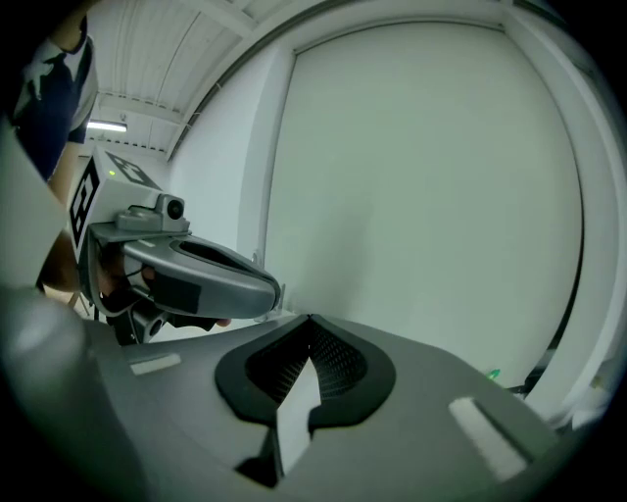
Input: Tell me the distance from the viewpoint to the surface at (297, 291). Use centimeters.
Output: roughly 68.7 cm
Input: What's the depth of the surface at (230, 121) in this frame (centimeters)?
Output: roughly 75.9 cm
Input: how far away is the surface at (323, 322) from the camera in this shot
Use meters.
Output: roughly 0.098 m
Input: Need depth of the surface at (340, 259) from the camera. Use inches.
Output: roughly 22.7 in
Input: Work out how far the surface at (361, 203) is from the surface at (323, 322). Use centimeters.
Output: roughly 51.0 cm
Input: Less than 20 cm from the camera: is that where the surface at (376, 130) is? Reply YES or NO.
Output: NO
